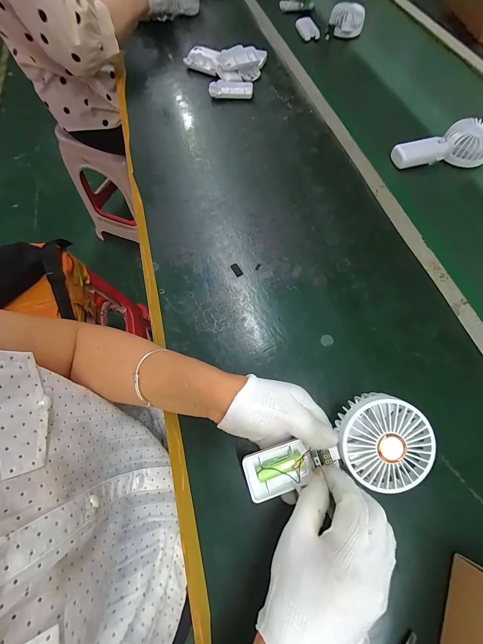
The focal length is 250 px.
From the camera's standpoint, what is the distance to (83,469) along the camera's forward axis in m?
0.260

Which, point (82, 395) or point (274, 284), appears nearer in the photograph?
point (82, 395)

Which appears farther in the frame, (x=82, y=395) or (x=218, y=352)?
(x=218, y=352)

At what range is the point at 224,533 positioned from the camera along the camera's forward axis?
0.920 feet

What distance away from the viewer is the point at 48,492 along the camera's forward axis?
20.8cm

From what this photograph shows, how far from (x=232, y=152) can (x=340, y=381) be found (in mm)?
463

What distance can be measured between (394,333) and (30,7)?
826 mm

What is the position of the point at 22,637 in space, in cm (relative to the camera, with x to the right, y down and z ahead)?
(-13.5, 19.4, 16.5)

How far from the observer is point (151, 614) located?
0.288 metres

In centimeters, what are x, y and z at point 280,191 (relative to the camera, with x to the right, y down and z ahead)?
(7.0, -23.4, 44.1)

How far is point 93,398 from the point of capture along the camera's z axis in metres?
0.289

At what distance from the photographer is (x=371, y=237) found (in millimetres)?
397

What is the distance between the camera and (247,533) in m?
0.278

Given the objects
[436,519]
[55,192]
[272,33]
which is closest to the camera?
[436,519]

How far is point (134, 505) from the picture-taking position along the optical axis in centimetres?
32.5

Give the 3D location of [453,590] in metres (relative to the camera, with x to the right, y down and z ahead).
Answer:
(0.191, 0.241, 0.233)

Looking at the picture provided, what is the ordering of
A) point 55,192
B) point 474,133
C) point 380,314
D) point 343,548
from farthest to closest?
point 55,192 > point 474,133 > point 380,314 > point 343,548

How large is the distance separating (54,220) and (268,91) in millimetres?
1260

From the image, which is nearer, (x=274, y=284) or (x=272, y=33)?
(x=274, y=284)

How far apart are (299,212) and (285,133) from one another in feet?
0.681

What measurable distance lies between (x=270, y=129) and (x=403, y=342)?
47.7 cm

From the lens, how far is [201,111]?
21.49 inches

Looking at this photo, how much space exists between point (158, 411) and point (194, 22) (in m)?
1.022
